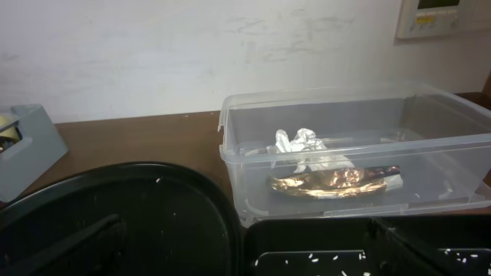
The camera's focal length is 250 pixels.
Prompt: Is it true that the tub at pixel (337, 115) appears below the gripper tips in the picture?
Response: no

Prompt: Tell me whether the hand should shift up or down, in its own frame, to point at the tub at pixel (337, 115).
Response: down

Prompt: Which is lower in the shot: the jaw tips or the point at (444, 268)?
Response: the point at (444, 268)

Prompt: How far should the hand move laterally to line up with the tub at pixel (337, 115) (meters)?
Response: 0.157 right

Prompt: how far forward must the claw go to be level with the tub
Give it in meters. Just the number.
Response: 0.330

